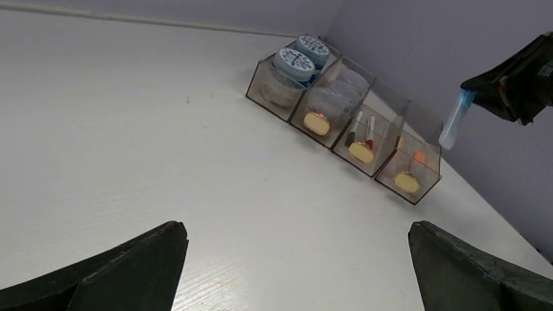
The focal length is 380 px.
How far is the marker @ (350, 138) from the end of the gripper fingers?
16.9 in in a straight line.

